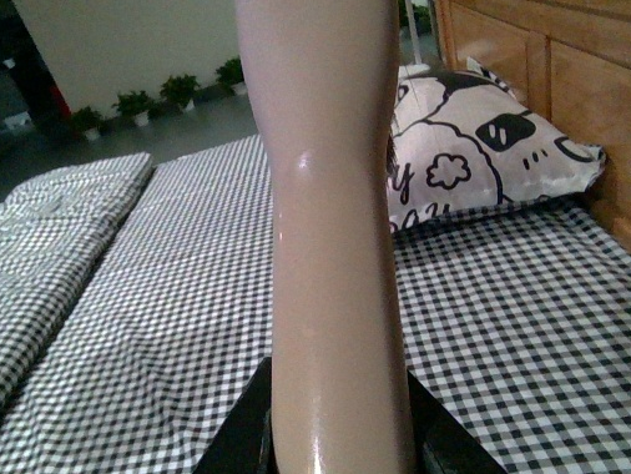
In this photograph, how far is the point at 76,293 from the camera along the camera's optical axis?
1.029m

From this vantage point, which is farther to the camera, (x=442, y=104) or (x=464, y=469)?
(x=442, y=104)

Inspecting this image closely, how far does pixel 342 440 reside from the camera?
0.074 metres

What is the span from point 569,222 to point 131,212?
1084 mm

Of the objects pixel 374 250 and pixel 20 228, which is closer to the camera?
pixel 374 250

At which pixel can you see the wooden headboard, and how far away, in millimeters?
(612, 99), 688 millimeters

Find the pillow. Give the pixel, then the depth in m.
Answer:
(475,147), 0.813 m

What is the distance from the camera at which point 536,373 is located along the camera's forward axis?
580 millimetres

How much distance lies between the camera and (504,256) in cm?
78.0

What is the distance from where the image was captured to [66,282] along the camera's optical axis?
101.4 cm

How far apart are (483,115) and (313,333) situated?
842 mm

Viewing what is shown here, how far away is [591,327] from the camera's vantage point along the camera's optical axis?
24.21 inches

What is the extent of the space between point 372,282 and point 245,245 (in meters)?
0.962

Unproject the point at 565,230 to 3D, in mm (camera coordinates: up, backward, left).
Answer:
(10, -795, -389)

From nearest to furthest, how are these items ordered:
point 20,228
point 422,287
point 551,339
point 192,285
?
1. point 551,339
2. point 422,287
3. point 192,285
4. point 20,228

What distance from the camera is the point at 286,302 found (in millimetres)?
89

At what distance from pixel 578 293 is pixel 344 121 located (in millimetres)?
671

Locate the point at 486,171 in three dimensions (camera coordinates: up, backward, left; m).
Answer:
(0.102, -0.804, -0.269)

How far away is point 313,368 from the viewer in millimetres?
80

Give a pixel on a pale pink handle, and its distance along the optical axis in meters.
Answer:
(326,210), 0.093 meters
